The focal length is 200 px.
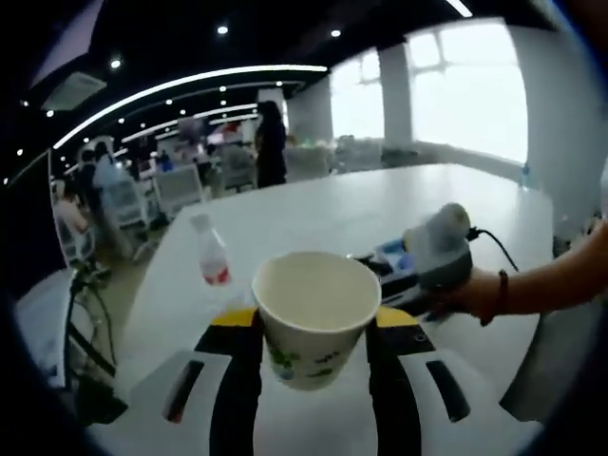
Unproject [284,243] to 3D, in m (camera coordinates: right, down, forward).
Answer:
(-0.070, 0.053, 0.509)

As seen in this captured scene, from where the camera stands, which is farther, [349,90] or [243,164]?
[349,90]

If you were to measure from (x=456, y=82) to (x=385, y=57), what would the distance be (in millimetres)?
1373

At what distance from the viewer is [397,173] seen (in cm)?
119.7

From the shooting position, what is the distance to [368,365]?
205 millimetres

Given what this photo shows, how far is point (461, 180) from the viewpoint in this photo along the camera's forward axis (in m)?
1.03

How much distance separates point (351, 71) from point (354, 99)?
62.9 centimetres

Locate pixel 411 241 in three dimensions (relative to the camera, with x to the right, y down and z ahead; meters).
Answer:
(0.100, 0.019, 0.184)

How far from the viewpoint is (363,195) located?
0.82 m

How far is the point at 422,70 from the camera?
185.9cm

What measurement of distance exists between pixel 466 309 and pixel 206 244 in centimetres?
34.1

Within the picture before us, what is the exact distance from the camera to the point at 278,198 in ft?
2.87

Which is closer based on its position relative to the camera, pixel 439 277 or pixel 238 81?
pixel 439 277

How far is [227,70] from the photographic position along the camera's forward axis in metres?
2.74

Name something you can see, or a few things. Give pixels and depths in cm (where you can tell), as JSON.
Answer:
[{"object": "white paper cup", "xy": [316, 318]}, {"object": "white table", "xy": [313, 214], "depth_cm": 67.4}]

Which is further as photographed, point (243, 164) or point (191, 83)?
point (191, 83)

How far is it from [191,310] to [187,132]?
10.097ft

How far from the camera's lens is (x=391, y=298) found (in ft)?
0.67
